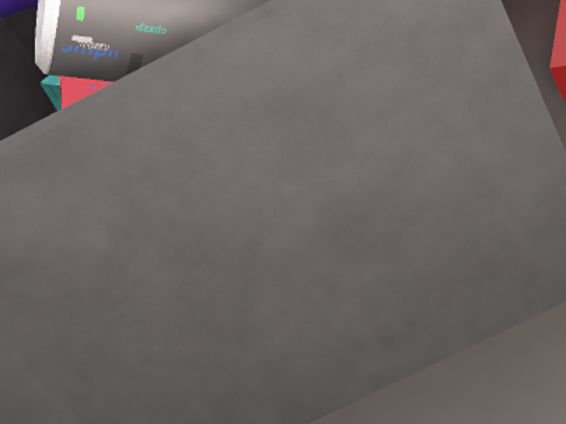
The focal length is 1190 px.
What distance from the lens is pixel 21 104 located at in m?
0.807

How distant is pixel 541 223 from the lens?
527mm

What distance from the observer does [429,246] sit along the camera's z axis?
1.718ft

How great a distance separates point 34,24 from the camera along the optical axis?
860mm

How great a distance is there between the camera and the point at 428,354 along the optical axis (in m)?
0.571

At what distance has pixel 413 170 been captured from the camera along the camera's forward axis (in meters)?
0.492

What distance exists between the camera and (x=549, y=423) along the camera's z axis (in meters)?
0.528

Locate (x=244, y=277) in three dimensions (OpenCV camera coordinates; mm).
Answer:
(-17, 28, 514)

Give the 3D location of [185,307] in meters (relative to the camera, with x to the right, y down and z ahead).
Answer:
(-0.042, 0.041, 0.519)

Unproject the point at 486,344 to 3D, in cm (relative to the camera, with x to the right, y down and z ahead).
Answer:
(9.8, 6.4, 57.0)

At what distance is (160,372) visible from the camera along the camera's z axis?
544mm

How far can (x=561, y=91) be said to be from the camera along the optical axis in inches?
25.41
